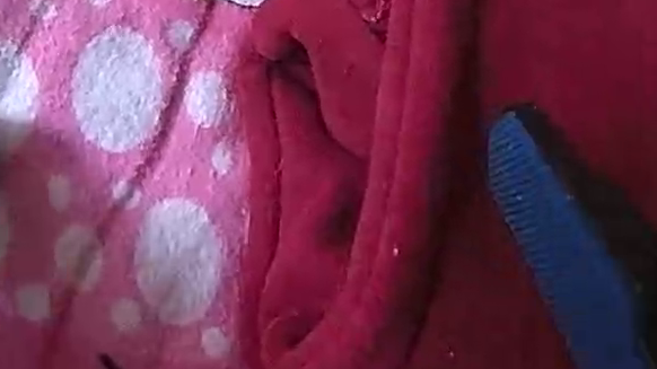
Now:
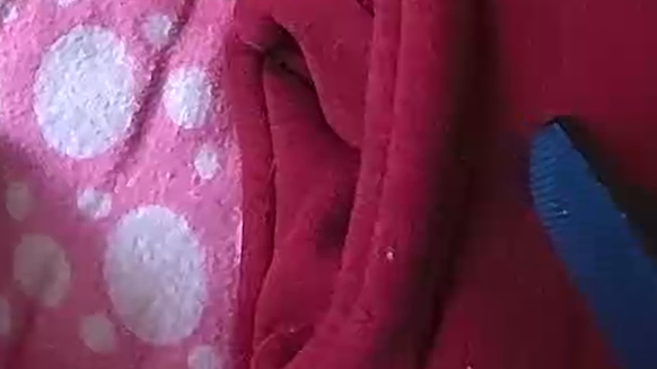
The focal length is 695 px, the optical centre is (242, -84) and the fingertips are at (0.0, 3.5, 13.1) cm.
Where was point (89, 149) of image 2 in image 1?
[122, 143]
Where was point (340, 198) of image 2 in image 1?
[337, 197]
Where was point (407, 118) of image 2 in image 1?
[413, 129]
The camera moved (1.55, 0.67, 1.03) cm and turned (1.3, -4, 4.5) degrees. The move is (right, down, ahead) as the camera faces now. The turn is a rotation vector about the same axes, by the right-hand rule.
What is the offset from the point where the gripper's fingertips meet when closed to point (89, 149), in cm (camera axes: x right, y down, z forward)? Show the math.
Same point in image 1: (122, 143)
Lens distortion: significant, but it mostly cancels in the depth
With the camera's turn undone = (122, 143) rotated by (-1.3, 4, -4.5) degrees = (189, 165)
Shift in x = 189 - 89 = 100 px
Pixels from centre = 189 - 242 = -53 px
Depth = (focal length * move right - pixels from centre * move ahead) / shift = (695 * 1.55 - (-53) * 1.03) / 100 = (1077.25 - (-54.59)) / 100 = 1131.84 / 100 = 11.3 cm
Right of the camera ≈ -2.6 cm
Down from the camera ≈ 4.0 cm
From the fingertips = (right, down, depth) - fingertips = (-2.6, 4.0, 11.3) - (0.0, 3.5, 13.1) = (-2.6, 0.5, -1.8) cm
Is that point where the fingertips would close? maybe
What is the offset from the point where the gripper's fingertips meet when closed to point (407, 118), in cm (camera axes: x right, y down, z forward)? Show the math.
Same point in image 1: (413, 129)
Lens distortion: significant, but it mostly cancels in the depth
With the camera's turn undone = (413, 129) rotated by (-1.3, 4, -4.5) degrees = (484, 135)
Shift in x = 484 - 407 = 77 px
Pixels from centre = 484 - 242 = 242 px
Depth = (focal length * move right - pixels from centre * move ahead) / shift = (695 * 1.55 - 242 * 1.03) / 77 = (1077.25 - 249.26) / 77 = 827.99 / 77 = 10.8 cm
Right of the camera ≈ 2.7 cm
Down from the camera ≈ 3.3 cm
From the fingertips = (right, down, depth) - fingertips = (2.7, 3.3, 10.8) - (0.0, 3.5, 13.1) = (2.7, -0.2, -2.3) cm
Is that point where the fingertips would close? maybe
